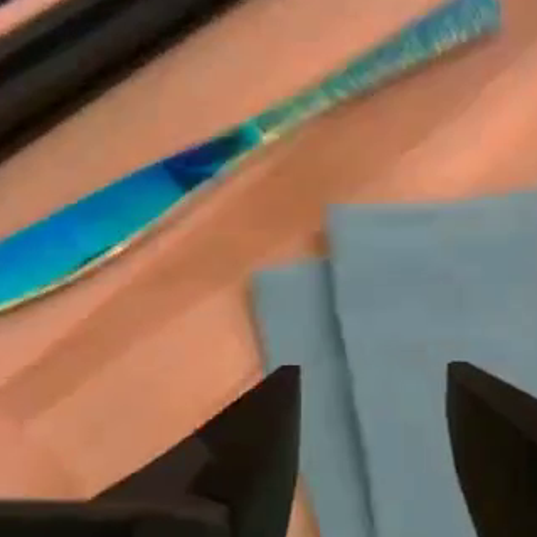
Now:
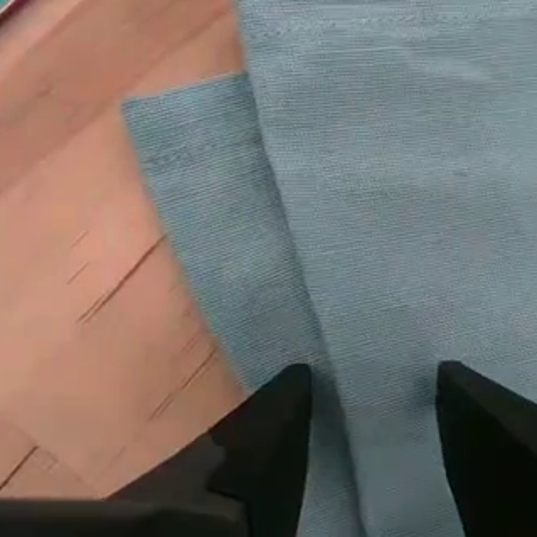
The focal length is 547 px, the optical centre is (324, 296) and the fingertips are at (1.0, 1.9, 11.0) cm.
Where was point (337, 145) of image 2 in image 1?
[382, 303]
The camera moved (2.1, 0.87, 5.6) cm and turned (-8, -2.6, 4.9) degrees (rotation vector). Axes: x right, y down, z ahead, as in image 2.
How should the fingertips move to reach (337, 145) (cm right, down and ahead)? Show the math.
Match in image 1: (382, 303)
Lens distortion: small
Without the rotation = (382, 303) rotated by (8, 2.6, -4.9) degrees = (405, 220)
Shift in y = 220 - 145 = 75 px
Pixels from centre = 220 - 296 = -76 px
Depth = (focal length * move down - pixels from centre * move ahead) / shift = (547 * 0.87 - (-76) * 5.6) / 75 = (475.89 - (-425.6)) / 75 = 901.49 / 75 = 12.0 cm
Right of the camera = (x - centre x) * depth / focal length = (337 - 324) * 12.0 / 547 = 0.3 cm
Down from the camera = (y - centre y) * depth / focal length = (145 - 296) * 12.0 / 547 = -3.3 cm
Offset = (right, down, depth) - fingertips = (0.3, -3.3, 12.0) - (1.0, 1.9, 11.0) = (-0.7, -5.2, 1.0) cm
If I closed now, would that point be between the fingertips? no
